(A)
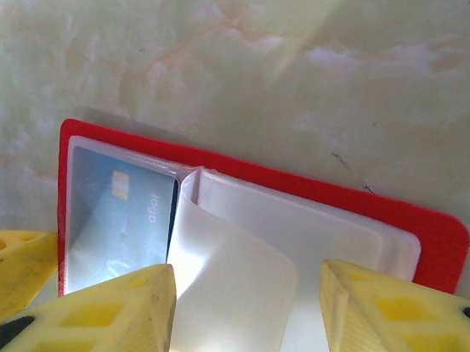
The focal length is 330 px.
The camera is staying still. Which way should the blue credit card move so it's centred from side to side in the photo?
Right
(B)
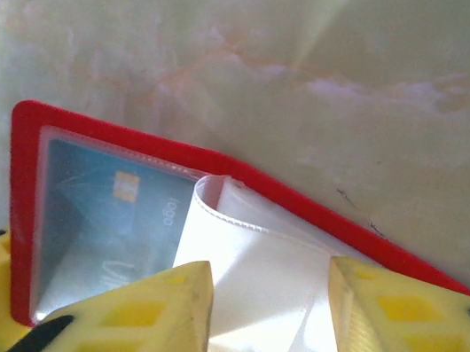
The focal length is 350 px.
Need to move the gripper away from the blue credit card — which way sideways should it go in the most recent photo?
Right
